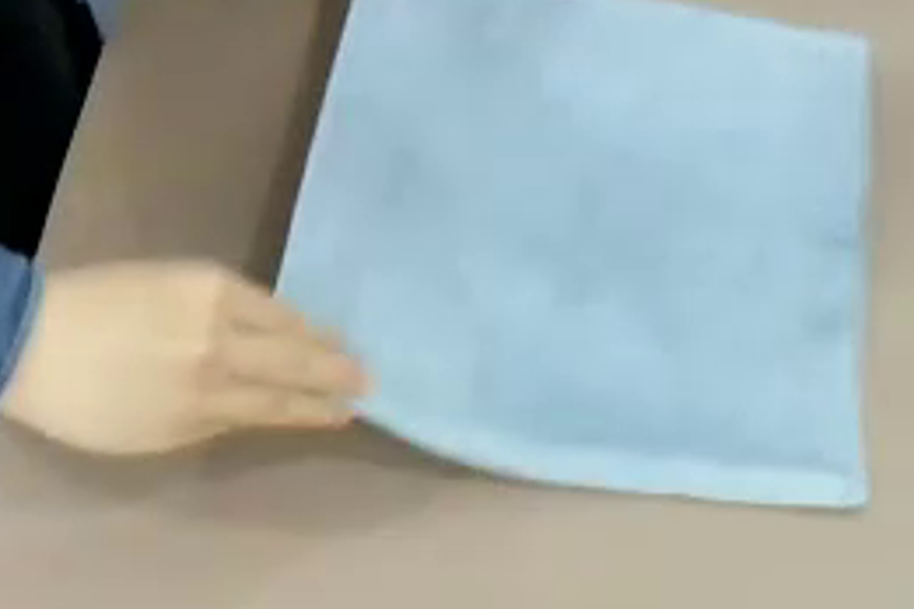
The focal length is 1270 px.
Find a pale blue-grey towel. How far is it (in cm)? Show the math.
Pixel: (579, 232)
Edges: (311, 164), (861, 301)
Apparent span = √((861 − 311)² + (301 − 164)²) = 567 px
Actual span ≈ 33.1 cm
Distance from the camera = focal length × actual span ÷ apparent span = 1270 × 33.1 ÷ 567 = 74.1 cm
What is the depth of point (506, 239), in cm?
72.8
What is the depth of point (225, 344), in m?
0.555
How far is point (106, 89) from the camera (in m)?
0.764
